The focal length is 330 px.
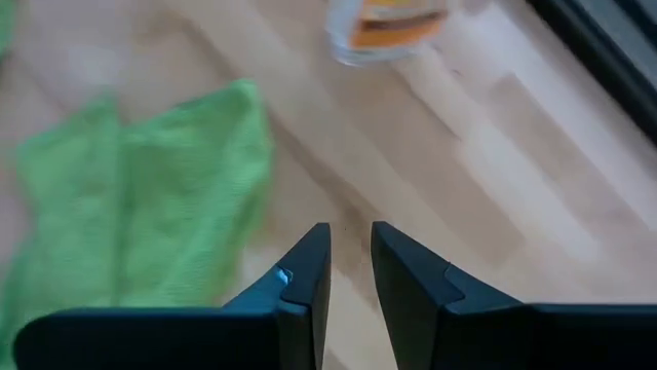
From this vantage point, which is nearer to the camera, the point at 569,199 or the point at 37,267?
the point at 37,267

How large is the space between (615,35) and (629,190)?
13.2 centimetres

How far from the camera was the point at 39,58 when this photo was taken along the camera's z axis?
0.259 m

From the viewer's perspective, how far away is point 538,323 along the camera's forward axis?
0.125 feet

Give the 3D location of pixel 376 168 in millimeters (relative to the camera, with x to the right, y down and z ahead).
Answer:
(40, -12, 271)

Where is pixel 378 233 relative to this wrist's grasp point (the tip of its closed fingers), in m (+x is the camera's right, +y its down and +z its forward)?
(0.005, -0.004, -0.011)

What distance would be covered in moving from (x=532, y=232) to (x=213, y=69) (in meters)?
0.293

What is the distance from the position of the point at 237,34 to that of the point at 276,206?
14.2cm

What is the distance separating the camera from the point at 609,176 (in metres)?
0.284

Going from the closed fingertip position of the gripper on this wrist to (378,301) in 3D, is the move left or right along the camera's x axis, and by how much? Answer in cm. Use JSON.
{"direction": "right", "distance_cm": 3.0}

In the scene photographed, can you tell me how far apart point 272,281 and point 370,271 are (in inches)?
8.25

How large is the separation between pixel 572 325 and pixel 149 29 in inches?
12.49

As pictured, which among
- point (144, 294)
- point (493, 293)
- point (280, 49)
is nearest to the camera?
point (493, 293)

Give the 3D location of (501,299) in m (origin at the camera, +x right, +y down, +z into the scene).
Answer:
(0.032, 0.021, 0.061)

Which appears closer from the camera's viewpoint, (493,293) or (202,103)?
(493,293)

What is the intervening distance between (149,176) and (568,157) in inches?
13.32

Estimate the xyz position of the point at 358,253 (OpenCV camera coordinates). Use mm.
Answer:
(25, 55, 265)

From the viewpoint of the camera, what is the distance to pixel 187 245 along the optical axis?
23.3cm

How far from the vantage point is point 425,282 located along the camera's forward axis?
0.068 m

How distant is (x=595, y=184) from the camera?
0.283m

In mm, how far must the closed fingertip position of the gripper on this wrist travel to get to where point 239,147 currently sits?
155

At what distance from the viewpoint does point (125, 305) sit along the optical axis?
0.232 m

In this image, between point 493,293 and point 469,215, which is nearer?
point 493,293

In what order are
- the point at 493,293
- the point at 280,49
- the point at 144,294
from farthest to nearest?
the point at 280,49, the point at 144,294, the point at 493,293

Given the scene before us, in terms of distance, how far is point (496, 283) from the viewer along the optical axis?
271mm

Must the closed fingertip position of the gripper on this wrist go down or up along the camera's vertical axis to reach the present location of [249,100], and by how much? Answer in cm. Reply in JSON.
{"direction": "up", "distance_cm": 8.0}

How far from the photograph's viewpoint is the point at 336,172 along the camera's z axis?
0.269 metres
